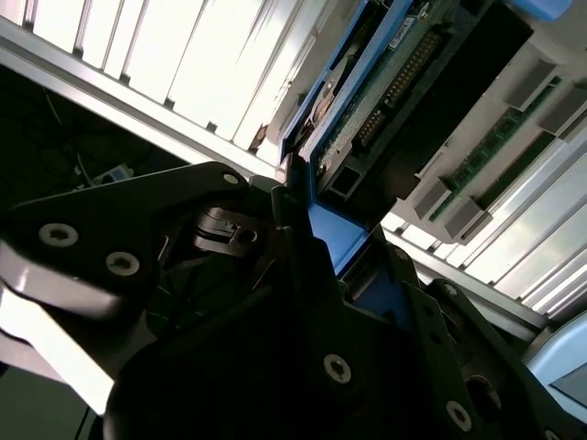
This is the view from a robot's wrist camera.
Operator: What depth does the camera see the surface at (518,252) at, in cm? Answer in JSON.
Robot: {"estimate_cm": 35.4}
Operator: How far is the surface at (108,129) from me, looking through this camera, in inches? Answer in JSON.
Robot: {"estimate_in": 46.6}
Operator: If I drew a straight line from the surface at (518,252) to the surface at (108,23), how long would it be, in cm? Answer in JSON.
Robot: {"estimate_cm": 41.6}
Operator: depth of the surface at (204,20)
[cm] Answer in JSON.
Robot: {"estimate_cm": 27.4}
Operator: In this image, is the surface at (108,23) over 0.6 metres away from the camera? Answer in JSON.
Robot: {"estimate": false}
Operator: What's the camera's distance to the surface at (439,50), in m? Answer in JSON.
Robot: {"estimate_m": 0.105}
